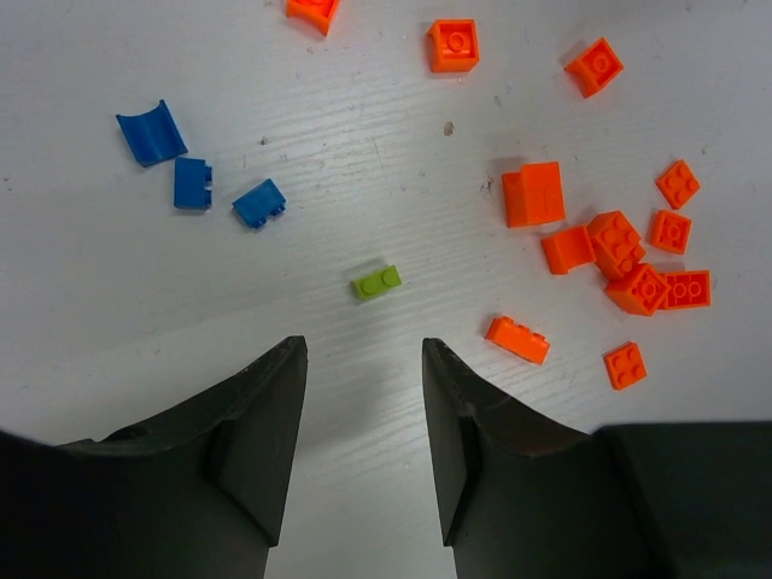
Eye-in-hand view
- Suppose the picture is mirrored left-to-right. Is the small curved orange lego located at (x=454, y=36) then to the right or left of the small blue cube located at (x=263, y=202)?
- Left.
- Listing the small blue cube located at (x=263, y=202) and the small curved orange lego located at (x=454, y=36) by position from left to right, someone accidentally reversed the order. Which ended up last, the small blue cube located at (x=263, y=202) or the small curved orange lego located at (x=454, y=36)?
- The small blue cube.
